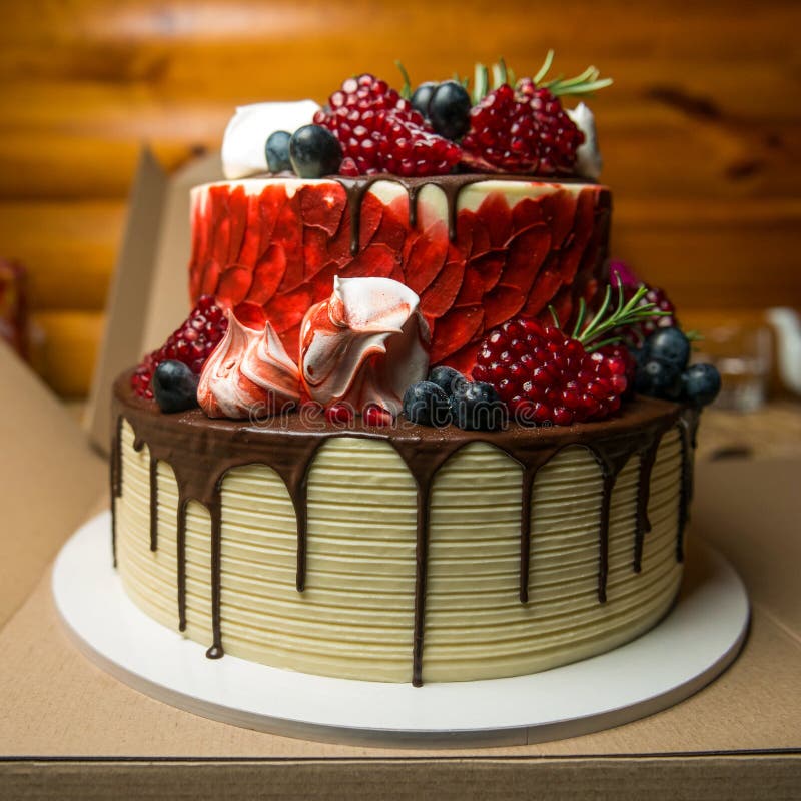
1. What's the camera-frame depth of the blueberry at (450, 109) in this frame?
About 17.1 inches from the camera.
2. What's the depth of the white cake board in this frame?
About 15.5 inches from the camera.
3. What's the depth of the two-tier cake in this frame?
About 16.1 inches from the camera.
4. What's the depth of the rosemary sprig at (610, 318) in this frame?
About 17.6 inches from the camera.
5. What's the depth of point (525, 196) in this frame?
About 16.8 inches from the camera.
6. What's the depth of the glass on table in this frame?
About 33.2 inches from the camera.
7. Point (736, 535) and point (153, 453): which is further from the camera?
Point (736, 535) is the more distant one.
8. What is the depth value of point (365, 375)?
16.2 inches, roughly.
